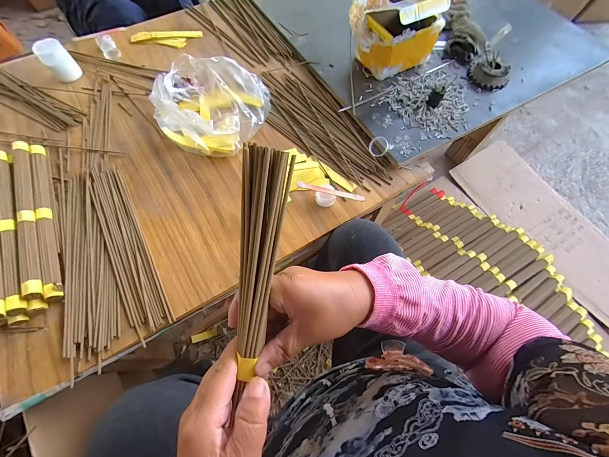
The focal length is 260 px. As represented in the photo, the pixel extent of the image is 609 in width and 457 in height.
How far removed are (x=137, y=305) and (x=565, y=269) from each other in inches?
47.49

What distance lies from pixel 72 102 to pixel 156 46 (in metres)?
0.245

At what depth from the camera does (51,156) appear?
510 millimetres

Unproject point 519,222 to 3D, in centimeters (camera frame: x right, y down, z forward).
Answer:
(76.6, -2.2, 93.8)

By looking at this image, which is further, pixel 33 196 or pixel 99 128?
pixel 99 128

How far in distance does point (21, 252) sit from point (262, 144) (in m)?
0.431

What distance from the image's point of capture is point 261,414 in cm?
18.2

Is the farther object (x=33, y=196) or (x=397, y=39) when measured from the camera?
(x=397, y=39)

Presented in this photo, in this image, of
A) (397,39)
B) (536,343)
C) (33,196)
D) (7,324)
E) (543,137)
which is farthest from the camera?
(543,137)

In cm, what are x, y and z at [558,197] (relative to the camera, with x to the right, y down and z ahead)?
(95.1, -11.7, 98.5)

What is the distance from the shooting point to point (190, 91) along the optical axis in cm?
54.9

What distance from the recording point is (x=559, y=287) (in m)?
0.690

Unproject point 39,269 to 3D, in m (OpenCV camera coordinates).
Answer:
(-0.404, 0.063, 0.401)

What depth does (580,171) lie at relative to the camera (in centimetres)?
104.7

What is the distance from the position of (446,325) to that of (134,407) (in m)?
0.398

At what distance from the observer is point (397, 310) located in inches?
9.03

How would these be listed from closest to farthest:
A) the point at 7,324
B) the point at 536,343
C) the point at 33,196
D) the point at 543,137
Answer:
the point at 536,343, the point at 7,324, the point at 33,196, the point at 543,137

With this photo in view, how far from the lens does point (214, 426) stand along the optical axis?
0.580ft

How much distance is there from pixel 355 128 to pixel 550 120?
123.0cm

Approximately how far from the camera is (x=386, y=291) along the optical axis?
0.749 feet

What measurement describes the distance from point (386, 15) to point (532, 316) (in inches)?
22.97

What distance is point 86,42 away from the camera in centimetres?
64.4

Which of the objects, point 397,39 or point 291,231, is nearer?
point 291,231
